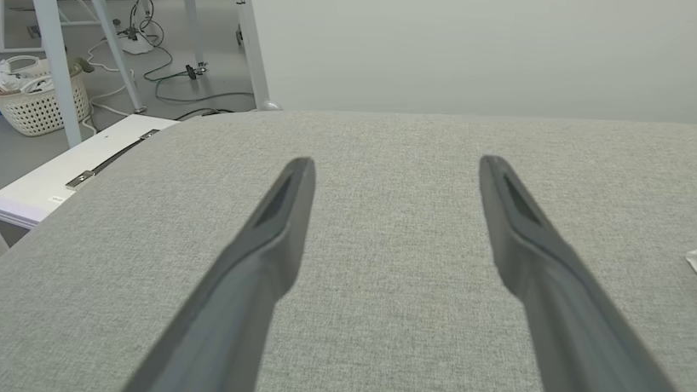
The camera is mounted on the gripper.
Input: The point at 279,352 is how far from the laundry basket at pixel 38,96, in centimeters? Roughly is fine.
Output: The real-world distance between the laundry basket at pixel 38,96 and the point at 279,352 is approximately 131 cm.
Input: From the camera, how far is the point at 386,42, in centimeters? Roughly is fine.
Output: The camera sees the point at 386,42 at a depth of 64 cm.
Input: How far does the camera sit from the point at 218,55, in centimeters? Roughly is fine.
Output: The camera sees the point at 218,55 at a depth of 175 cm.
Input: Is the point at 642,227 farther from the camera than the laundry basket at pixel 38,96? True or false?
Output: false
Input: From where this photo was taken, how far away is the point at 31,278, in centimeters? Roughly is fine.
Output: Measured from the camera, the point at 31,278 is 31 cm away.
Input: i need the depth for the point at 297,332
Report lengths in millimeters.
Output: The camera is separated from the point at 297,332 by 245 mm.
